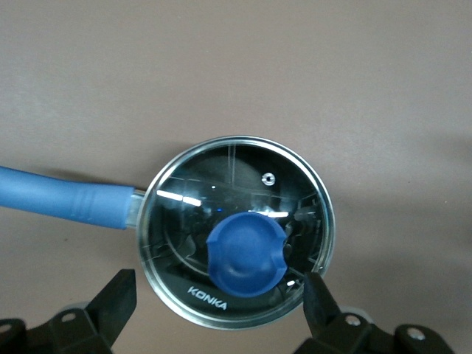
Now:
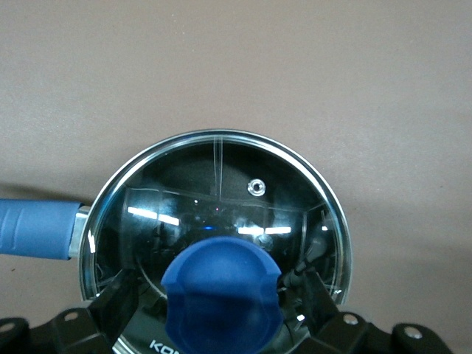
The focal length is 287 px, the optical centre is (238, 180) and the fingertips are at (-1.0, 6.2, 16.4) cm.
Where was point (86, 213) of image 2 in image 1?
[140, 195]
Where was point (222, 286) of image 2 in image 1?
[246, 245]
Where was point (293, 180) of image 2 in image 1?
[293, 174]
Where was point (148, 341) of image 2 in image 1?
[185, 288]
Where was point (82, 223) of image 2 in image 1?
[138, 202]
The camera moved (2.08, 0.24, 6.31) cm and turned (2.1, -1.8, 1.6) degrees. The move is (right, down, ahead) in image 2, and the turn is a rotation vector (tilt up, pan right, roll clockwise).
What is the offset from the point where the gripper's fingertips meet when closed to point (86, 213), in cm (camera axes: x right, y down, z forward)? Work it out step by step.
Same point in image 1: (140, 195)
Lens distortion: small
Corrected for the turn = (140, 195) rotated by (-2.1, 1.8, -1.6) degrees = (150, 208)
Disparity in x = 150 − 86 = 64 px
Pixels from centre = 150 − 238 = -88 px
Depth = (focal length × move right − pixels from centre × move ahead) / disparity = (287 × 2.08 − (-88) × 6.31) / 64 = (596.96 − (-555.28)) / 64 = 1152.24 / 64 = 18.0 cm
Right of the camera = (x − centre x) × depth / focal length = (86 − 238) × 18.0 / 287 = -9.5 cm
Down from the camera = (y − centre y) × depth / focal length = (213 − 180) × 18.0 / 287 = 2.1 cm
Offset = (right, down, depth) − fingertips = (-9.5, 2.1, 18.0) − (-1.0, 6.2, 16.4) = (-8.5, -4.1, 1.6) cm
Between the fingers? no
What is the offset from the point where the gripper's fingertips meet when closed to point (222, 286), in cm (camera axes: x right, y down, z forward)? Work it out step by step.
Same point in image 1: (246, 245)
Lens distortion: small
Corrected for the turn = (246, 245) rotated by (-2.1, 1.8, -1.6) degrees = (257, 256)
Disparity in x = 257 − 222 = 35 px
Pixels from centre = 257 − 238 = 19 px
Depth = (focal length × move right − pixels from centre × move ahead) / disparity = (287 × 2.08 − 19 × 6.31) / 35 = (596.96 − 119.89) / 35 = 477.07 / 35 = 13.6 cm
Right of the camera = (x − centre x) × depth / focal length = (222 − 238) × 13.6 / 287 = -0.8 cm
Down from the camera = (y − centre y) × depth / focal length = (286 − 180) × 13.6 / 287 = 5.0 cm
Offset = (right, down, depth) − fingertips = (-0.8, 5.0, 13.6) − (-1.0, 6.2, 16.4) = (0.2, -1.2, -2.8) cm
Between the fingers? maybe
